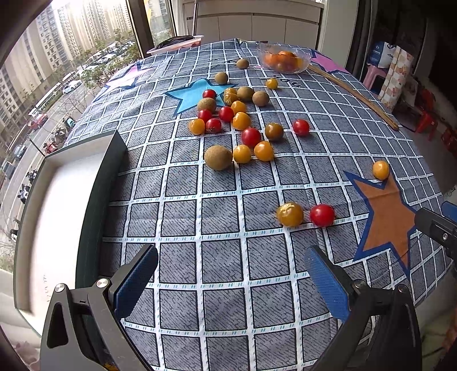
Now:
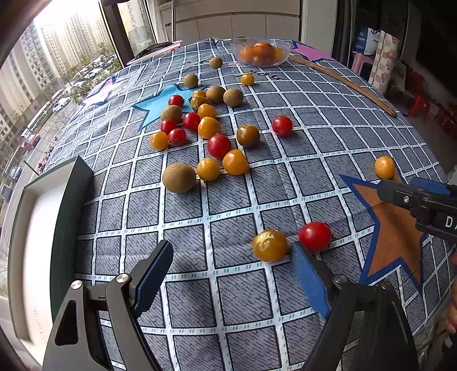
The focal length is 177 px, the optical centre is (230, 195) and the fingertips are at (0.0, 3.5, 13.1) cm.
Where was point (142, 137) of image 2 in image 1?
[177, 121]
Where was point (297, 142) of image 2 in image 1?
[311, 142]
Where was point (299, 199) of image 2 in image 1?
[312, 185]
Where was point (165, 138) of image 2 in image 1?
[203, 125]
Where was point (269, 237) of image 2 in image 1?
[291, 206]
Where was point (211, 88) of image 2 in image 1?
[241, 88]
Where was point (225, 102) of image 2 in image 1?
[254, 102]
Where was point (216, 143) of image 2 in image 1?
[249, 135]
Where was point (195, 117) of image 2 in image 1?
[229, 111]
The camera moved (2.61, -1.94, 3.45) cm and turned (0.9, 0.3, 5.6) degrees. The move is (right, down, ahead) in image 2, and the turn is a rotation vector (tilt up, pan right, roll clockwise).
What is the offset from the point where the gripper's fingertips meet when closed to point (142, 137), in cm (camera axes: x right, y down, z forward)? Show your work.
Same point in image 1: (177, 121)
Lens distortion: too large to triangulate
Depth: about 19.5 cm
Right of the camera: about -11.2 cm
Down from the camera: about -7.4 cm
From the fingertips = (right, down, depth) - fingertips = (-11.2, -7.4, 19.5) - (0.0, 3.5, 13.1) = (-11.2, -10.9, 6.4) cm
Would closing now pinch that exact spot? no
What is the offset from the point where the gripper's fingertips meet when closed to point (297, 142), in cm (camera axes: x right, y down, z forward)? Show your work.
Same point in image 1: (311, 142)
Lens distortion: too large to triangulate
Depth: about 16.7 cm
Right of the camera: about 6.9 cm
Down from the camera: about -5.4 cm
From the fingertips = (right, down, depth) - fingertips = (6.9, -5.4, 16.7) - (0.0, 3.5, 13.1) = (6.9, -8.9, 3.6) cm
Would closing now pinch that exact spot? no
